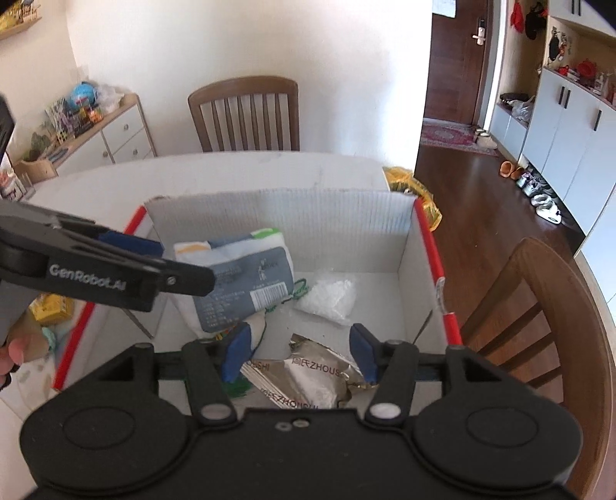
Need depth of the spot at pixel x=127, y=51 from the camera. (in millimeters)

834 mm

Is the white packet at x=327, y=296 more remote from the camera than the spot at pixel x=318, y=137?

No

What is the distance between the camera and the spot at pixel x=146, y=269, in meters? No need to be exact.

0.11 m

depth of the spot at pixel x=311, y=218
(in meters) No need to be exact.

0.27 m

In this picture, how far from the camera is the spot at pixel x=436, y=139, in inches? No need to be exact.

83 in

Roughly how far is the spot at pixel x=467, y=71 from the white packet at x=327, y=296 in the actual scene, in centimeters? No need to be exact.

291 cm

